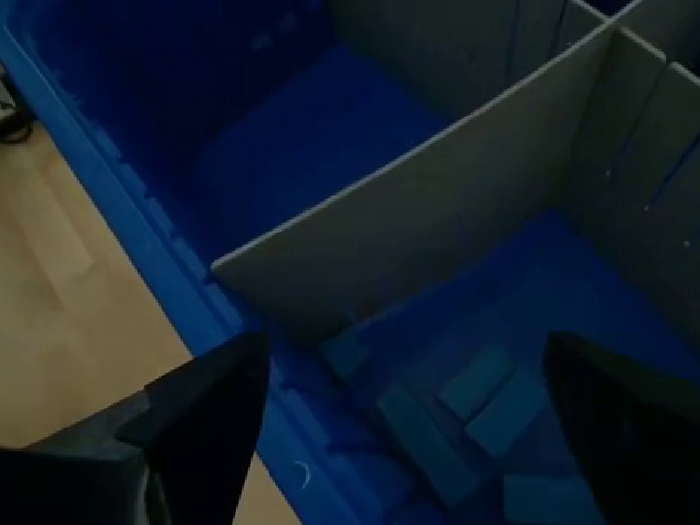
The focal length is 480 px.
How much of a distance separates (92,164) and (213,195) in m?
0.218

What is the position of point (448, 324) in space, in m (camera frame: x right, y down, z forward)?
(0.078, 0.050, 0.383)

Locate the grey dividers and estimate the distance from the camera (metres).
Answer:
[476,220], 0.335 metres

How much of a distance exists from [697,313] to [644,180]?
10.1cm

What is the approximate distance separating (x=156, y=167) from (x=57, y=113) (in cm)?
8.6

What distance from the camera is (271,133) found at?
1.637 ft

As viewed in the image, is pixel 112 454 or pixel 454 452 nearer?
pixel 112 454

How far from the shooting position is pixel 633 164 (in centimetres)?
28.7

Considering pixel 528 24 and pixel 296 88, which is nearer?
pixel 528 24

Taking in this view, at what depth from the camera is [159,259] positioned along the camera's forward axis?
8.93 inches

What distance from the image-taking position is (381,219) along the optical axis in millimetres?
265

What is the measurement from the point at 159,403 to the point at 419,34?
1.279 ft

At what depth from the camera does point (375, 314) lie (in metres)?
0.385

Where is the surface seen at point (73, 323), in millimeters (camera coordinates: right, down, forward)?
(-252, 56, 442)

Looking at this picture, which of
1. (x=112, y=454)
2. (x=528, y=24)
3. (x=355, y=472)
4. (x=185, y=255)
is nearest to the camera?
(x=112, y=454)

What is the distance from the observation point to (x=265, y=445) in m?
0.183

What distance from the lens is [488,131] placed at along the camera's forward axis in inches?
9.80

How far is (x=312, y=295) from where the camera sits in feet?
0.982
